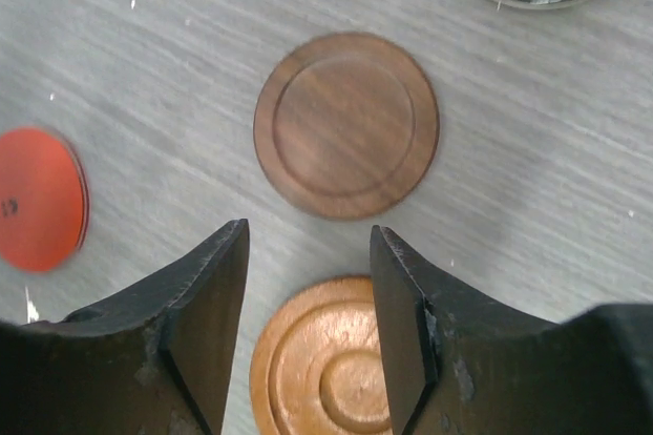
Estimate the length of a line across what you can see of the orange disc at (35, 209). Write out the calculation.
Physical size ≈ 8.6 cm
Opposite edges: (8, 133), (56, 266)
Size in the image = √((56 - 8)² + (266 - 133)²) = 141 px
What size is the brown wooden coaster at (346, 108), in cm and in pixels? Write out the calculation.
Physical size ≈ 8.9 cm
Opposite edges: (346, 33), (346, 219)
Size in the image = 219 - 33 = 186 px
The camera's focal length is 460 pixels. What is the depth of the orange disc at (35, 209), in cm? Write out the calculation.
Distance from the camera = focal length · physical size / size in the image = 460 · 8.6 / 141 = 28.1 cm
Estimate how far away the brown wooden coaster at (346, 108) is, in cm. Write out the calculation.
Distance from the camera = focal length · physical size / size in the image = 460 · 8.9 / 186 = 22.0 cm
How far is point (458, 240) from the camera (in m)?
0.211
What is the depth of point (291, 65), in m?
0.224
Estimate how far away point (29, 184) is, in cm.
26.5
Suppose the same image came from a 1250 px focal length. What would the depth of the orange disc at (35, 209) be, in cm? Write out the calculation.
Distance from the camera = focal length · physical size / size in the image = 1250 · 8.6 / 141 = 76.2 cm
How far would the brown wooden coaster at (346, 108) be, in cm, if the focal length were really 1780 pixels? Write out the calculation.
Distance from the camera = focal length · physical size / size in the image = 1780 · 8.9 / 186 = 85.2 cm
